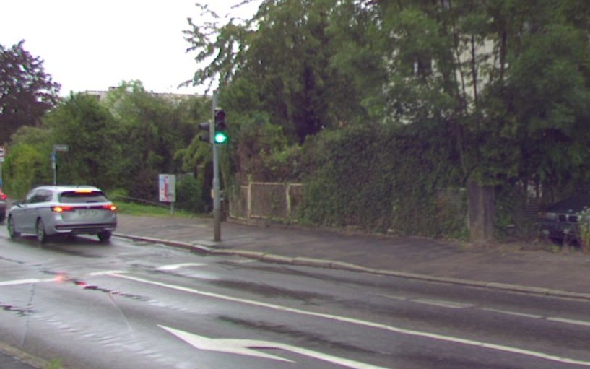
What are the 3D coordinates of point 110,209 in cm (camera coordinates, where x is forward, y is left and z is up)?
(1872, 460, -61)

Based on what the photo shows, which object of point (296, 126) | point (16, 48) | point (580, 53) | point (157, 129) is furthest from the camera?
point (16, 48)

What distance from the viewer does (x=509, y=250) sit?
13.2 meters

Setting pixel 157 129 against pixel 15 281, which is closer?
pixel 15 281

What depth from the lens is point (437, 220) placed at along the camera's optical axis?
1521cm

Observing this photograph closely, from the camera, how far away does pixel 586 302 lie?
29.3 feet

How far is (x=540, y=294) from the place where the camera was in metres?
9.68

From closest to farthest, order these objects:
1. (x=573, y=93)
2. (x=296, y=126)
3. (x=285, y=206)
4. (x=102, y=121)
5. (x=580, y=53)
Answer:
(x=580, y=53) → (x=573, y=93) → (x=285, y=206) → (x=296, y=126) → (x=102, y=121)

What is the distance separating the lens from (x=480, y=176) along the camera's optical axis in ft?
46.2

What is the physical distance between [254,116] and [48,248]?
849cm

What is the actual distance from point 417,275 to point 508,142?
13.0 feet

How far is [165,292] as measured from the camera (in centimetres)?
1061

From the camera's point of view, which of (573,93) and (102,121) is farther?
(102,121)

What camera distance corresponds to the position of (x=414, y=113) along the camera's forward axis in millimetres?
13976

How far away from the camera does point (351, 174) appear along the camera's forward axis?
1761cm

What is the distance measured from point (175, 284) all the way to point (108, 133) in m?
32.5

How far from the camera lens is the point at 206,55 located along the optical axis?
29.1 m

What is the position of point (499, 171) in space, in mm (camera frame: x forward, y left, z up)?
(13982, -4070, 247)

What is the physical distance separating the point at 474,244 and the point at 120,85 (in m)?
67.5

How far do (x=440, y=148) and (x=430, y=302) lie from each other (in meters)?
3.22

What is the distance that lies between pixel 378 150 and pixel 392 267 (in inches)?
192

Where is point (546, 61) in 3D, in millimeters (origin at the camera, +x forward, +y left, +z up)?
(11886, -4285, 2037)

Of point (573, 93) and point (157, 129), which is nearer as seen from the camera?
point (573, 93)
